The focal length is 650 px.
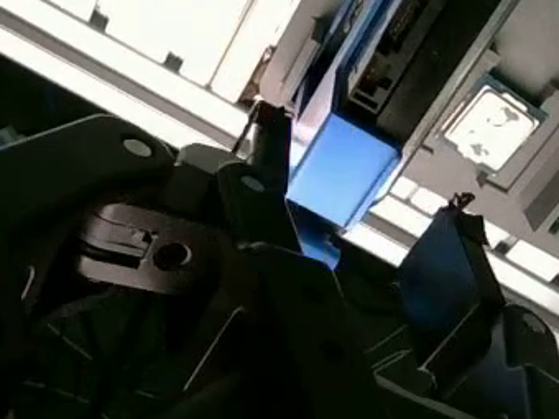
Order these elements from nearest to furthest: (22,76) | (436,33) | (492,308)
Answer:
(492,308), (436,33), (22,76)

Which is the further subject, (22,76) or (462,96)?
(22,76)

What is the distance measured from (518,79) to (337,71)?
15.1 centimetres

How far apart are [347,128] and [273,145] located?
0.098ft

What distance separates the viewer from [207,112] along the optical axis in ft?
1.081

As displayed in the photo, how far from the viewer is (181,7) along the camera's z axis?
30.7 cm

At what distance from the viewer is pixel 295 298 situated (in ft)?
0.285

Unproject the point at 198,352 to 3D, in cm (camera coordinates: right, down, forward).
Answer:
(-1.2, 2.2, 10.0)

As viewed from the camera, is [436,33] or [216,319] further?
[436,33]

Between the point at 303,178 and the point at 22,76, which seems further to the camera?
the point at 22,76

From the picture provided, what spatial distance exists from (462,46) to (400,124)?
23 mm

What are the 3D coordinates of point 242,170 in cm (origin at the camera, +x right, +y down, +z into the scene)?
(-0.7, -0.7, 11.8)

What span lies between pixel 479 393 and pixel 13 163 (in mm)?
79

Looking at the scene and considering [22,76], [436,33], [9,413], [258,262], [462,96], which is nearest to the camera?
[9,413]

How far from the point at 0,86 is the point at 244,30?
101.7 centimetres

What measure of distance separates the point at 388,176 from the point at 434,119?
19mm

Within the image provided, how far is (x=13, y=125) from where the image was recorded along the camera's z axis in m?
1.223

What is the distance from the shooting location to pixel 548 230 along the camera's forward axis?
1.010 ft

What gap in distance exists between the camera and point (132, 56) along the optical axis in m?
0.319

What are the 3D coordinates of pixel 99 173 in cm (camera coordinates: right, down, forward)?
(-2.6, -0.5, 9.7)

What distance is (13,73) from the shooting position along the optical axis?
3.869 ft

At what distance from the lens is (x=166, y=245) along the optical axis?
0.338 ft

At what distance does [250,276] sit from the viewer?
0.302 feet
